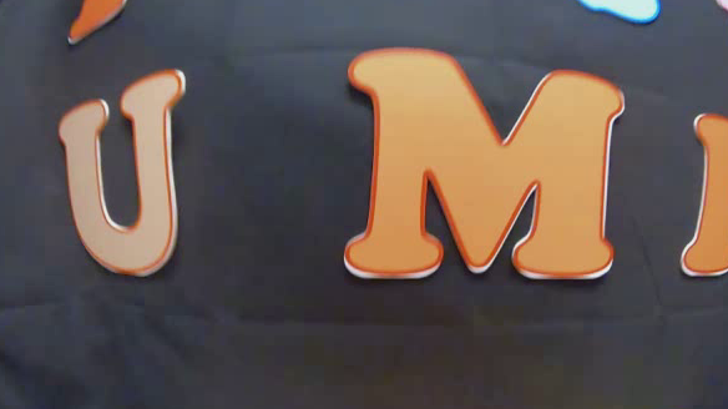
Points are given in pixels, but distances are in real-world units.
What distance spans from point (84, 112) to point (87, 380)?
0.446 meters

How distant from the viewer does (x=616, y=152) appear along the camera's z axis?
17.37 inches

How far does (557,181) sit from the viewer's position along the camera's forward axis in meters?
0.432

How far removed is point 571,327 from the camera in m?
0.475

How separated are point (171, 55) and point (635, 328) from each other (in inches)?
30.92

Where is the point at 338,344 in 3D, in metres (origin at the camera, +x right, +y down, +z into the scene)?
(-0.033, 0.196, 0.465)

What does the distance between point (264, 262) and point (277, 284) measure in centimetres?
3.4

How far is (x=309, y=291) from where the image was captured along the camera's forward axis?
0.454 m

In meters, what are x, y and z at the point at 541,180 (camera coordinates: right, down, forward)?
(0.204, -0.039, 0.433)

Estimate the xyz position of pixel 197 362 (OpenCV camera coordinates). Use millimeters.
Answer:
(-227, 228, 460)

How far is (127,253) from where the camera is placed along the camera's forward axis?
445mm

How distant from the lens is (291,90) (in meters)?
0.421

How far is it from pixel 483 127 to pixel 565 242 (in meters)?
0.186

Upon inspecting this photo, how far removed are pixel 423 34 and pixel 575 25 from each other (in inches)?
7.74

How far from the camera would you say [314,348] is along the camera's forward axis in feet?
1.522

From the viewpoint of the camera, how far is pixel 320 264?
17.77 inches

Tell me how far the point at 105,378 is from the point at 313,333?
0.349m

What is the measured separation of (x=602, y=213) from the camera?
1.434 feet
